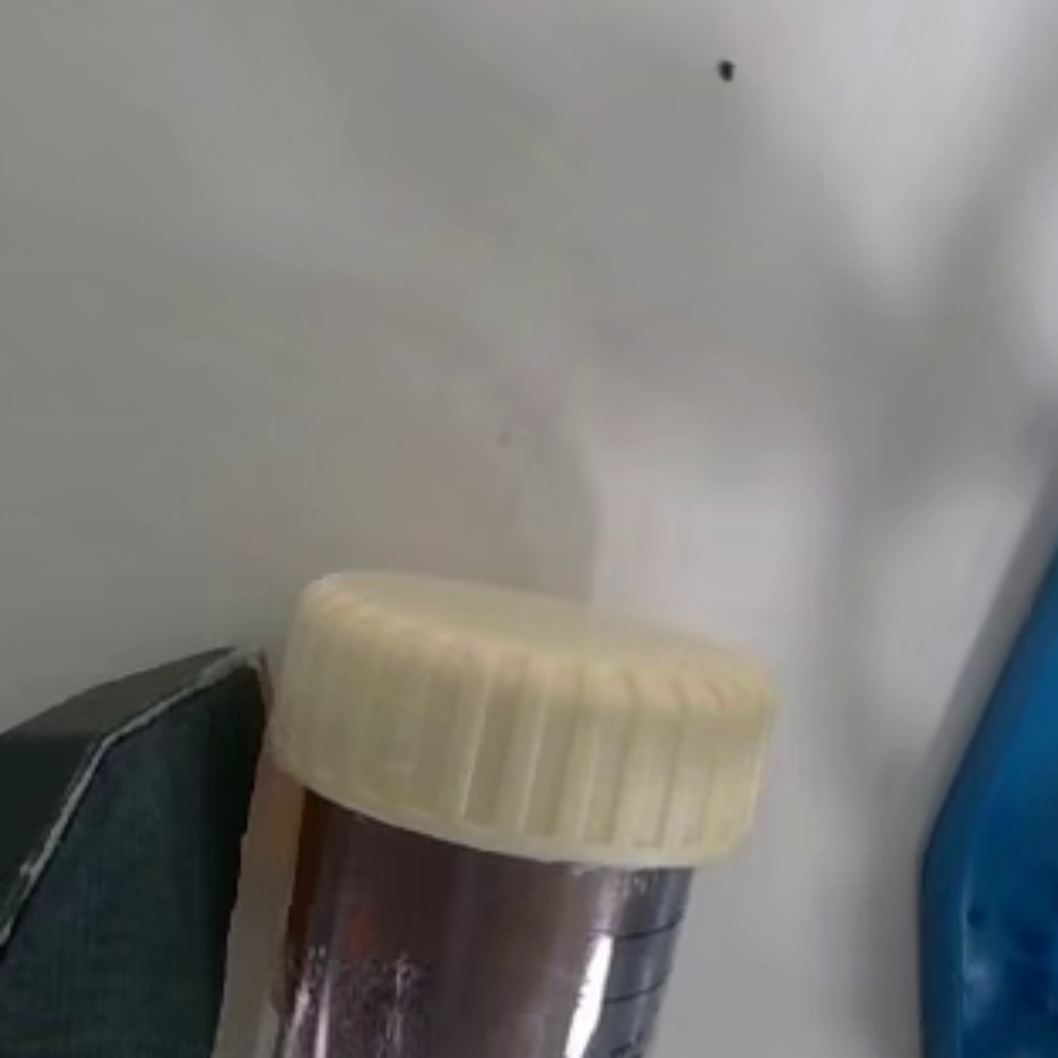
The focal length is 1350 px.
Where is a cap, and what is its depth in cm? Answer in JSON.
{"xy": [527, 713], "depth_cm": 8.5}
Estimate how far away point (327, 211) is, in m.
0.099
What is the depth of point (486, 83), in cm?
10.2
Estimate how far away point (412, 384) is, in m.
0.104
